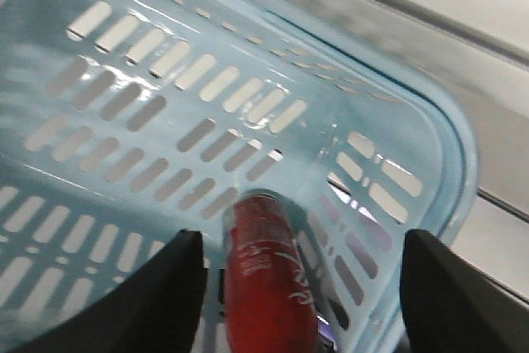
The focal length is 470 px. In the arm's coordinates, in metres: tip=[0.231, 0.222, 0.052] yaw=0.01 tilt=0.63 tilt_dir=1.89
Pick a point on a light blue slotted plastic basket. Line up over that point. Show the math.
Light blue slotted plastic basket: pixel (430, 124)
Going straight down, the gripper lands at: (355, 261)
Gap right in the image ≈ 0.040 m
Gap up in the image ≈ 0.059 m
Image right, in the arm's axes = (cos(yaw), sin(yaw)) = (cos(0.01), sin(0.01)) = (1.000, 0.010)
Image up, in the arm's axes = (-sin(yaw), cos(yaw)) = (-0.010, 1.000)
Move = gap right * image right + gap up * image up = 0.040 * (1.000, 0.010) + 0.059 * (-0.010, 1.000) = (0.039, 0.059) m
Target = tip + move = (0.231, 0.222) + (0.039, 0.059) = (0.270, 0.281) m
Distance to move = sqrt(0.039^2 + 0.059^2) = 0.071 m
Lined up already (within 0.02 m)? 0.071 >= 0.02, so no
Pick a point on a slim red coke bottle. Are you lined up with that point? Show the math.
Slim red coke bottle: pixel (269, 300)
Going straight down, the gripper lands at: (355, 261)
Gap right in the image ≈ -0.046 m
Gap up in the image ≈ -0.022 m
Image right, in the arm's axes = (cos(yaw), sin(yaw)) = (cos(0.01), sin(0.01)) = (1.000, 0.010)
Image up, in the arm's axes = (-sin(yaw), cos(yaw)) = (-0.010, 1.000)
Move = gap right * image right + gap up * image up = -0.046 * (1.000, 0.010) + (-0.022) * (-0.010, 1.000) = (-0.046, -0.022) m
Target = tip + move = (0.231, 0.222) + (-0.046, -0.022) = (0.185, 0.200) m
Distance to move = sqrt((-0.046)^2 + (-0.022)^2) = 0.051 m
Lined up (within 0.02 m)? 0.051 >= 0.02, so no
